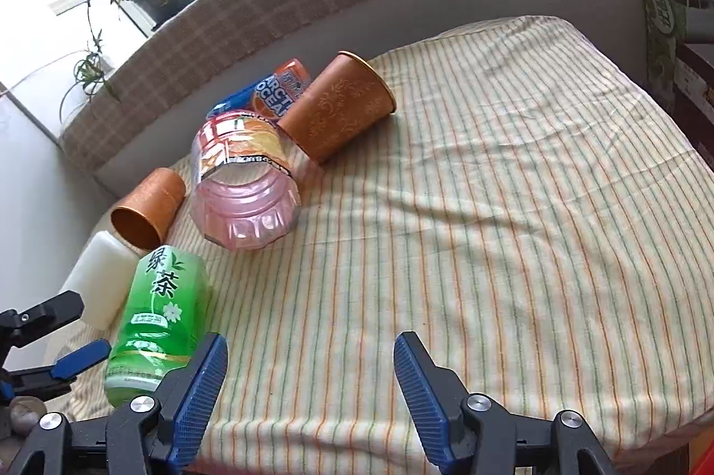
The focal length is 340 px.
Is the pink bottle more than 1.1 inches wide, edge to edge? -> yep
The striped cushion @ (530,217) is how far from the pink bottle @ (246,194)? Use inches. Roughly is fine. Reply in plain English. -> About 7 inches apart.
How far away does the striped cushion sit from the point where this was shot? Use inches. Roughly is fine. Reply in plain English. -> The camera is 6 inches from the striped cushion.
